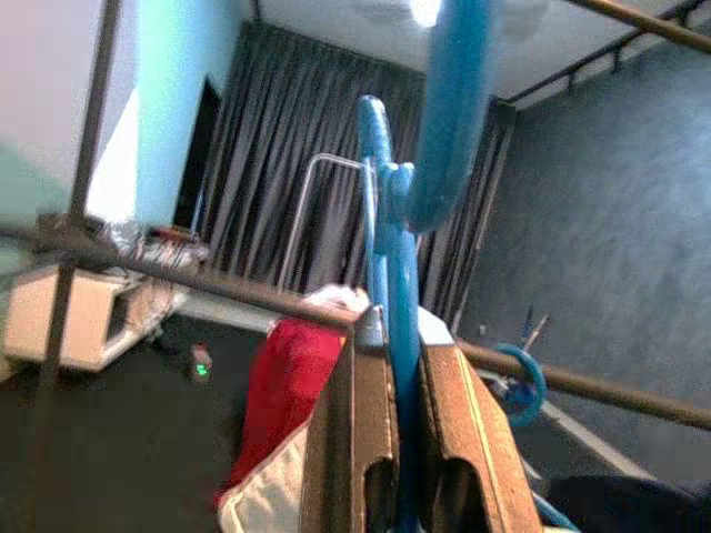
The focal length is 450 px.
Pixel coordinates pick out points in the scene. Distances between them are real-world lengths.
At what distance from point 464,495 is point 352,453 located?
0.018 metres

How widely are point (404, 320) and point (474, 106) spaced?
3.9 centimetres

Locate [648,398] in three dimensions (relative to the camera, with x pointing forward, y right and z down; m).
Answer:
(0.328, 0.219, 0.104)

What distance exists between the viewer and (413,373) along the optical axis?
78 mm

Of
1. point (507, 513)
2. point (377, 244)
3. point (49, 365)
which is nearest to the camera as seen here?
point (507, 513)

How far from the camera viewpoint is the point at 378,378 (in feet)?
0.241

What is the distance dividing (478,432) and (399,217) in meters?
0.037

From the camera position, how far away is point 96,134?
0.628m

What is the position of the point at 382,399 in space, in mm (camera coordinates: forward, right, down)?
(70, 5, 22)

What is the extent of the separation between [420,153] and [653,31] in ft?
2.611

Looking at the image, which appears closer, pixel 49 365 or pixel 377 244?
pixel 377 244

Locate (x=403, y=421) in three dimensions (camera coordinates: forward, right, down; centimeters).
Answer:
(7.4, 0.9, 2.7)

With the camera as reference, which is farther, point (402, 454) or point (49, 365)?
point (49, 365)

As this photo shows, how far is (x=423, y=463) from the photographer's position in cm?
7.0

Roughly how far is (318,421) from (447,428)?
0.021 meters

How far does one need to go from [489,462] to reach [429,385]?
0.015m

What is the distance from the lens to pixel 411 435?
0.074 meters

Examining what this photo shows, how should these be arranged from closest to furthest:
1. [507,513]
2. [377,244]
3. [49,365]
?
[507,513] < [377,244] < [49,365]

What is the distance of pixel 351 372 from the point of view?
74 millimetres

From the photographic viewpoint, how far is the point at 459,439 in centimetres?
6.5

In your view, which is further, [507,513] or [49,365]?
[49,365]

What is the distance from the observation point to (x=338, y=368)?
7.9cm

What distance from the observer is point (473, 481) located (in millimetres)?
63
